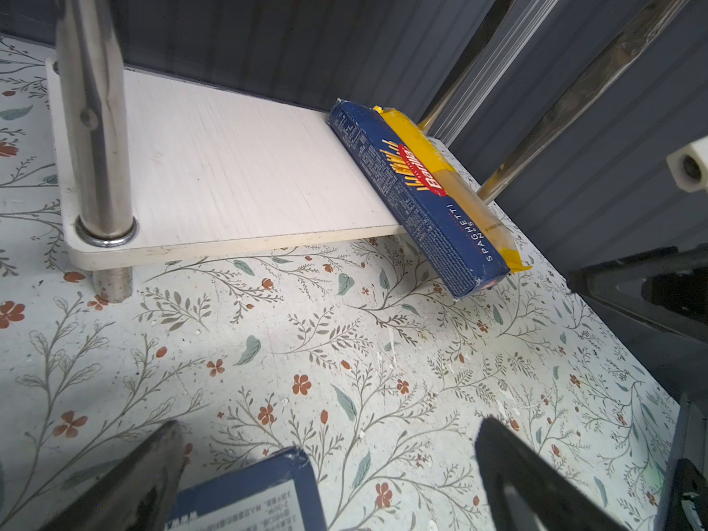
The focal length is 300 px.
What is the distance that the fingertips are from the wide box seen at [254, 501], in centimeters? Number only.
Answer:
6.2
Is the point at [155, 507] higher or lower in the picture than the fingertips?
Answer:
lower
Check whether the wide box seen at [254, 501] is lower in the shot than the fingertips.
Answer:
yes
